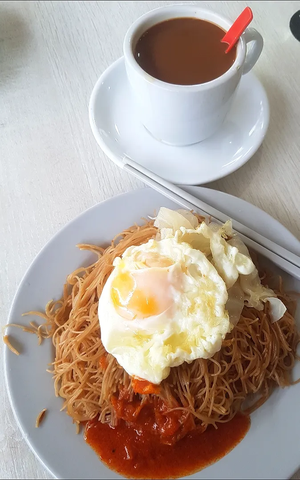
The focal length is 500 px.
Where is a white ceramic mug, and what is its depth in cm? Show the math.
Pixel: (186, 100)
Opposite edges: (158, 139), (220, 14)
Span in pixels = √((220 − 158)² + (139 − 14)²) = 140 px
Actual span ≈ 10.3 cm
Distance = focal length × actual span / span in pixels = 500 × 10.3 / 140 = 36.8 cm
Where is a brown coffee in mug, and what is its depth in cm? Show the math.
Pixel: (184, 51)
Opposite edges: (134, 49), (236, 53)
Span in pixels = √((236 − 134)² + (53 − 49)²) = 102 px
Actual span ≈ 7.5 cm
Distance = focal length × actual span / span in pixels = 500 × 7.5 / 102 = 36.8 cm
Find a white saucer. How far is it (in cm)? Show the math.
Pixel: (177, 159)
Opposite edges: (90, 122), (262, 140)
Span in pixels = √((262 − 90)² + (140 − 122)²) = 173 px
Actual span ≈ 14.2 cm
Distance = focal length × actual span / span in pixels = 500 × 14.2 / 173 = 41.0 cm
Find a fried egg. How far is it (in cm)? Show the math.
Pixel: (163, 309)
Opposite edges: (134, 375), (189, 244)
Span in pixels = √((189 − 134)² + (375 − 244)²) = 142 px
Actual span ≈ 9.5 cm
Distance = focal length × actual span / span in pixels = 500 × 9.5 / 142 = 33.5 cm
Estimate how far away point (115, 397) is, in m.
0.355
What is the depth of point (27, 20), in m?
0.509
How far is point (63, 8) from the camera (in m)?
0.515
